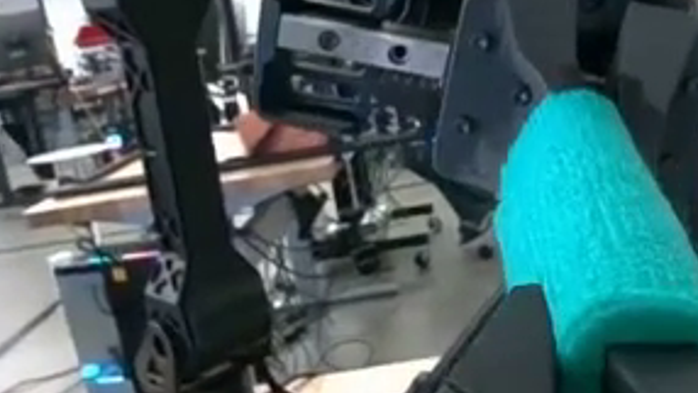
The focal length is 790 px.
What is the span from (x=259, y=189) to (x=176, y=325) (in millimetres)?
1510

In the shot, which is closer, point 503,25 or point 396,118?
point 503,25

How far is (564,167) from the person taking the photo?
0.123 m

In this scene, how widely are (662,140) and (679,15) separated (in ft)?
0.117

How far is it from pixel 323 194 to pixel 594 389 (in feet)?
10.034

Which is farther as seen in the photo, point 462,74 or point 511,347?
point 462,74

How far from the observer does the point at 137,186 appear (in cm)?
222.3

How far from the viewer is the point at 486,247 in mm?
3378

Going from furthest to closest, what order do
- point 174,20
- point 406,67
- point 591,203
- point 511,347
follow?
point 174,20 → point 406,67 → point 591,203 → point 511,347

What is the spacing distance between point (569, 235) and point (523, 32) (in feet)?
0.365

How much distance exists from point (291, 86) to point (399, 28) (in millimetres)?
37

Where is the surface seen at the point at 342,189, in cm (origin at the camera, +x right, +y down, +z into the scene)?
(-1.2, -3.2, 339.1)

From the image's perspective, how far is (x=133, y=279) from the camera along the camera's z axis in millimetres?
2479

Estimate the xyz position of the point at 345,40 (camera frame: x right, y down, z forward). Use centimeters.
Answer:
(0.0, -4.7, 23.9)

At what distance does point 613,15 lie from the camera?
215mm

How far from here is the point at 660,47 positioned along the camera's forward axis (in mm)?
203

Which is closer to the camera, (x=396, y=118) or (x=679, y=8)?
(x=679, y=8)

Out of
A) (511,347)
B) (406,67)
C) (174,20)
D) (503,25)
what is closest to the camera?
(511,347)

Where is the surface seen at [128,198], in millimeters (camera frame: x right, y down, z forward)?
(-546, 5, 2140)

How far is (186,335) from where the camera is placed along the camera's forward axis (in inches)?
22.75

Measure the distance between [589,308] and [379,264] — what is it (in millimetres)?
3332

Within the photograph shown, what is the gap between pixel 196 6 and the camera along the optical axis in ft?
1.795

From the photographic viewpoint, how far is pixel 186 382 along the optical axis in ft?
1.956
